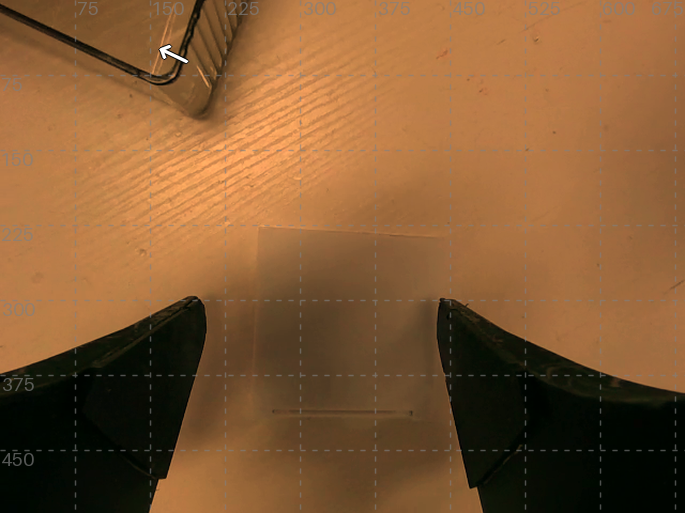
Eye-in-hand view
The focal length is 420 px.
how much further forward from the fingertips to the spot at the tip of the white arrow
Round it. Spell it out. eight centimetres
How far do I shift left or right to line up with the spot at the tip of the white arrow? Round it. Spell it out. left by six centimetres
